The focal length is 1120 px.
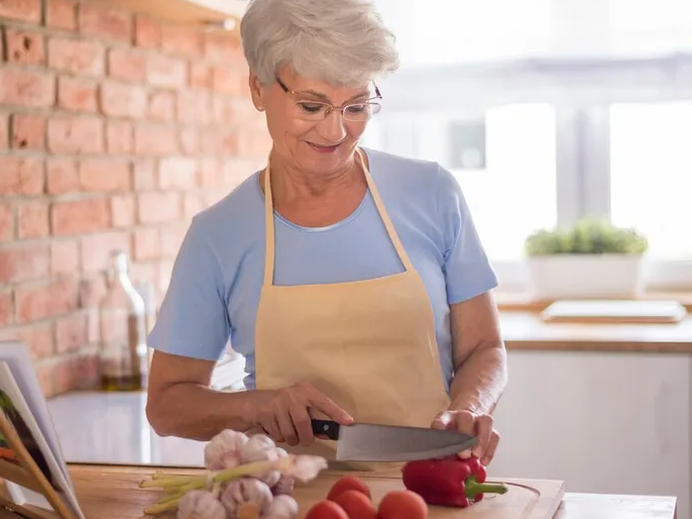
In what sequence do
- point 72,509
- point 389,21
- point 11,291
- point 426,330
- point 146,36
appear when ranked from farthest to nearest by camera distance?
point 389,21, point 146,36, point 11,291, point 426,330, point 72,509

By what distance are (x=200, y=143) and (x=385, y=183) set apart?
1140mm

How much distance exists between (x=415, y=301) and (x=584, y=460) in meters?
1.15

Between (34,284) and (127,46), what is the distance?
2.01 feet

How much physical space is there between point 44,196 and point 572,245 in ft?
5.33

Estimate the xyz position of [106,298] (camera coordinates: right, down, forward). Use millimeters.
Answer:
(-504, 82, 2344)

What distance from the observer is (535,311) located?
10.6 feet

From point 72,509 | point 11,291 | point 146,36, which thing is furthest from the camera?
point 146,36

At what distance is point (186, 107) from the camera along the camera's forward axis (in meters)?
2.72

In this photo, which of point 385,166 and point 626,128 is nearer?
point 385,166

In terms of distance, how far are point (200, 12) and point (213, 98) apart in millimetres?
408

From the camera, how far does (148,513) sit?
137 centimetres

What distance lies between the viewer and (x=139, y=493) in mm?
1542

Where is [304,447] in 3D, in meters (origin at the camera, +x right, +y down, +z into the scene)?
(-0.06, 0.28, 1.68)

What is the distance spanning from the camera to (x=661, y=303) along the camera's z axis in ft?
10.0

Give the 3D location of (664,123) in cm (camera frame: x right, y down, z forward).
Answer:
(94, -40, 332)

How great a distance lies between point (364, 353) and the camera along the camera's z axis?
172 centimetres

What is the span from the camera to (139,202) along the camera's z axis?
8.27 ft

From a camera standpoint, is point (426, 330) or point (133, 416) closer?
point (426, 330)

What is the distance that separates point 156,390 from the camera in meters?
1.68

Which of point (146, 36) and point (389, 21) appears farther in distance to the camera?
point (389, 21)

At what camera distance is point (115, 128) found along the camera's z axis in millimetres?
2393

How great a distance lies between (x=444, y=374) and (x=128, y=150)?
104 cm
